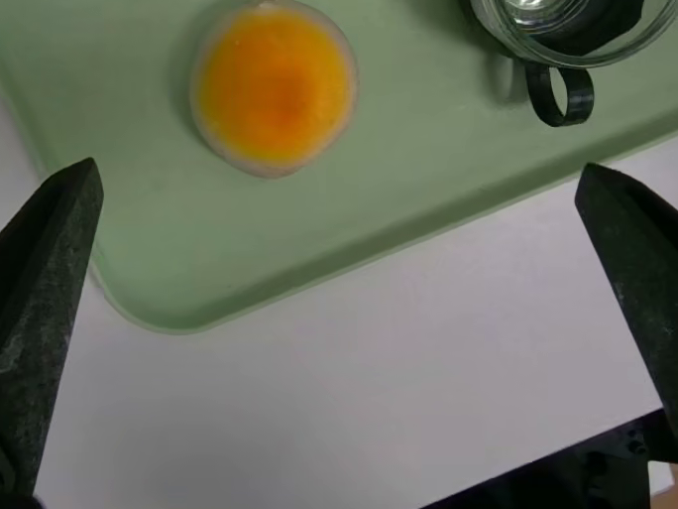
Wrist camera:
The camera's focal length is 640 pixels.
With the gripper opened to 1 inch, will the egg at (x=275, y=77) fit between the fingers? No
